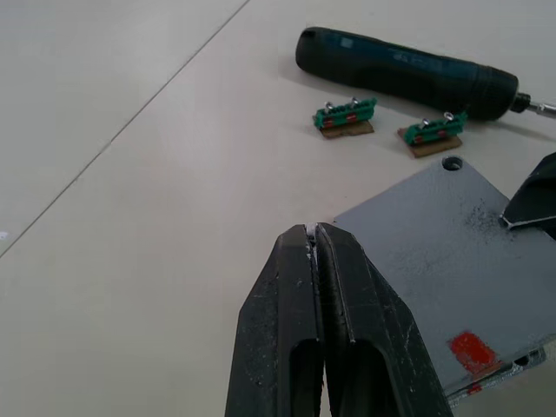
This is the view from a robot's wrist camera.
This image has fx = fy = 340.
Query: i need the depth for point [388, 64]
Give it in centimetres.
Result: 25.5
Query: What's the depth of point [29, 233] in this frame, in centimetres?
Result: 19.8
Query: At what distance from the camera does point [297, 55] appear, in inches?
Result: 11.1
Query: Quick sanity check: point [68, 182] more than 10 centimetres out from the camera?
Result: Yes
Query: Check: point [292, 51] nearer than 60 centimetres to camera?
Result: Yes
